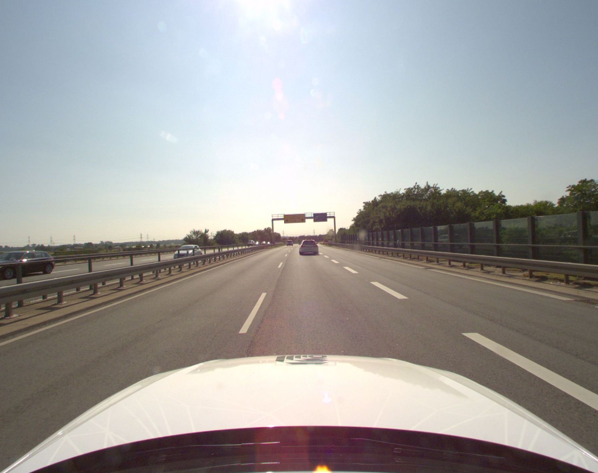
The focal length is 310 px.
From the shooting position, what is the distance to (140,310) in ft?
23.4

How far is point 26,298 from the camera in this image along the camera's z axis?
6105mm

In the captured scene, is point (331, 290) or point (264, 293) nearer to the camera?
point (264, 293)

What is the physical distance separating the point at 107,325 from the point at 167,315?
44.1 inches

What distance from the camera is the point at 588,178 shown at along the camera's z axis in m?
63.4

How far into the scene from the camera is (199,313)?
6.65 metres

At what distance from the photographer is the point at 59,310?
6.87 metres

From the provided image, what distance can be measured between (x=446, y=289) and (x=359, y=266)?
7.68m

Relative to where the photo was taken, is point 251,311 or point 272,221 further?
point 272,221

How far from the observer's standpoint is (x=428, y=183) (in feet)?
219

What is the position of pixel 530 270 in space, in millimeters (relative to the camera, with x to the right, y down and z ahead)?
(7488, 1083, 10163)

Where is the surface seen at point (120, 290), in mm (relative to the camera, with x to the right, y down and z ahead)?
(-5550, 1640, 9694)

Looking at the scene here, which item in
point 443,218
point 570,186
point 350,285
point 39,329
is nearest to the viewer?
point 39,329

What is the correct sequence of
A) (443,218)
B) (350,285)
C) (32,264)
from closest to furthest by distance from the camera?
(32,264)
(350,285)
(443,218)

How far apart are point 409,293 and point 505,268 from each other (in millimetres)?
5526

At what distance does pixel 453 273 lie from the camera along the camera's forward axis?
42.1ft

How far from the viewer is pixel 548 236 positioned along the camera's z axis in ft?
165

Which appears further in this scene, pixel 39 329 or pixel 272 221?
pixel 272 221

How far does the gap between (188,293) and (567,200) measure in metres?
83.9

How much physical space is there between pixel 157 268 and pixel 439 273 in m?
11.4

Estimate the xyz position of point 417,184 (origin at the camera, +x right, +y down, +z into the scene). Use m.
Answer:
(26.17, -11.28, 69.23)

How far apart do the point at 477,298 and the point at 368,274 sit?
5778 millimetres

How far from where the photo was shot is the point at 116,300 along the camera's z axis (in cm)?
826
